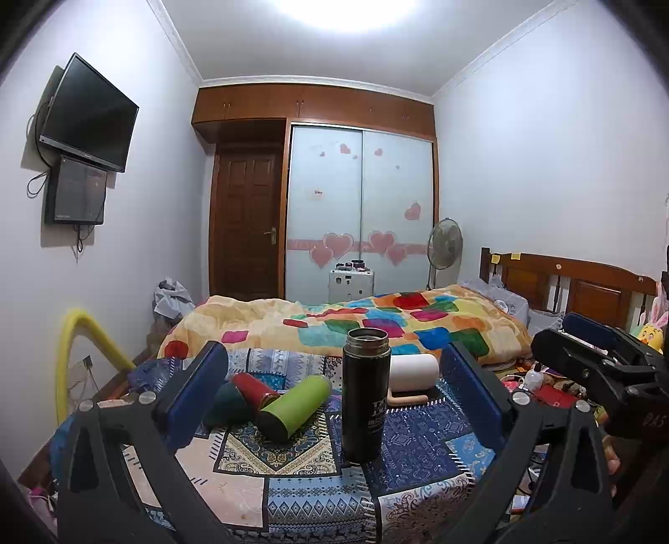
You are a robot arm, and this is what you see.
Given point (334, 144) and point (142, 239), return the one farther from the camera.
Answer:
point (334, 144)
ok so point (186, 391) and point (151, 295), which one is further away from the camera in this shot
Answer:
point (151, 295)
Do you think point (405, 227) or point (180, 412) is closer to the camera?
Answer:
point (180, 412)
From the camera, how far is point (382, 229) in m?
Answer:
roughly 2.43 m
